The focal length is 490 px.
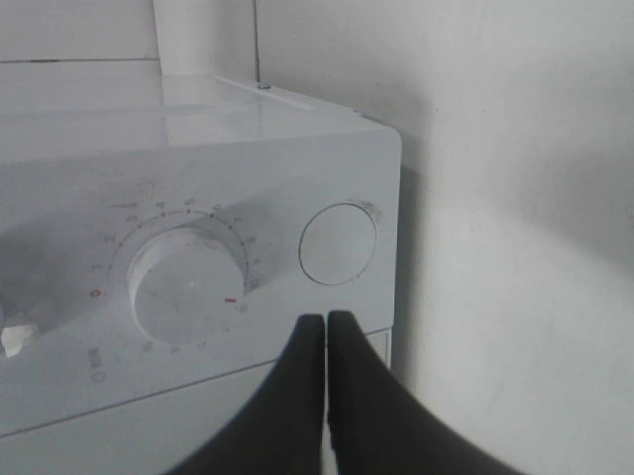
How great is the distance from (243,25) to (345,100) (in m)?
0.200

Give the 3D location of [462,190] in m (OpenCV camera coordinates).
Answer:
(0.056, -0.011, 0.194)

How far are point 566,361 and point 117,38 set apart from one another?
83.7cm

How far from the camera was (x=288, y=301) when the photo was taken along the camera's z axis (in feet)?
0.654

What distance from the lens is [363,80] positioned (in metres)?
0.256

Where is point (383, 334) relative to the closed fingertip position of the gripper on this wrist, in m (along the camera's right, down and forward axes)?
(0.030, 0.021, 0.106)

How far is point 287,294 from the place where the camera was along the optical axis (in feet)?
0.649

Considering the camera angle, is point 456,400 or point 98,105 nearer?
point 456,400

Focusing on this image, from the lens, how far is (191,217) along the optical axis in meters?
0.172

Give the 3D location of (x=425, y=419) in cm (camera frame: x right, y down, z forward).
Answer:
(1.6, 2.9, 7.2)

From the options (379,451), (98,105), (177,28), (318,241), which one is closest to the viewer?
(379,451)

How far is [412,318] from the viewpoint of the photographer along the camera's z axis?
233 millimetres

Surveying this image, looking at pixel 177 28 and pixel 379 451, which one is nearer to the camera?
pixel 379 451

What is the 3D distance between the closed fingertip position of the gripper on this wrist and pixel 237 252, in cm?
7.2

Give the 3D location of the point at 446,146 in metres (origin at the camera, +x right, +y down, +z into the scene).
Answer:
(0.052, -0.029, 0.200)

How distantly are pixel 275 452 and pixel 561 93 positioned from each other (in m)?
0.133

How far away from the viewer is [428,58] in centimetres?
20.6

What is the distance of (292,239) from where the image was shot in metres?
0.191

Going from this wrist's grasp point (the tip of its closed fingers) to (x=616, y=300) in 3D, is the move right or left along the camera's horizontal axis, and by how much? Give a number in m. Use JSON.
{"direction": "right", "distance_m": 0.081}

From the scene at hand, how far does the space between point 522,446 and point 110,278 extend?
0.153 m

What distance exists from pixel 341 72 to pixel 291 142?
4.43 inches

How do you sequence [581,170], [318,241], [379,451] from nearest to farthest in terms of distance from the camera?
[379,451] < [581,170] < [318,241]

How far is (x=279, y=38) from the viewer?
1.177ft

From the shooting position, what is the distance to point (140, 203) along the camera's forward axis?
164 mm

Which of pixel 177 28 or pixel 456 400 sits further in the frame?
pixel 177 28

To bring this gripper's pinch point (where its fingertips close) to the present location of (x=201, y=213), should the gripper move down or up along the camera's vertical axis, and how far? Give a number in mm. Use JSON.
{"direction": "up", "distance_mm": 34}

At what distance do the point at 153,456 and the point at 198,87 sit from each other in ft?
0.754
